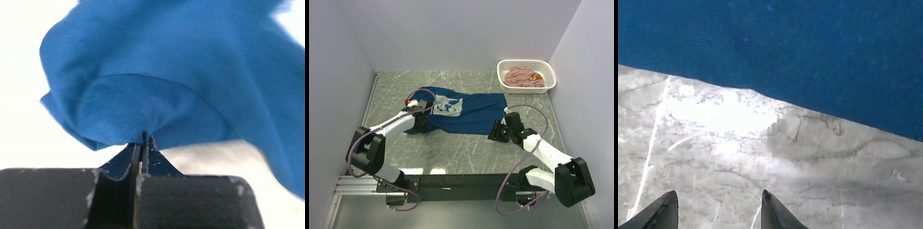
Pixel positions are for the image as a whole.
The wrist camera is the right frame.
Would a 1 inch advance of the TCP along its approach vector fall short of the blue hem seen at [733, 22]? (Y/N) Y
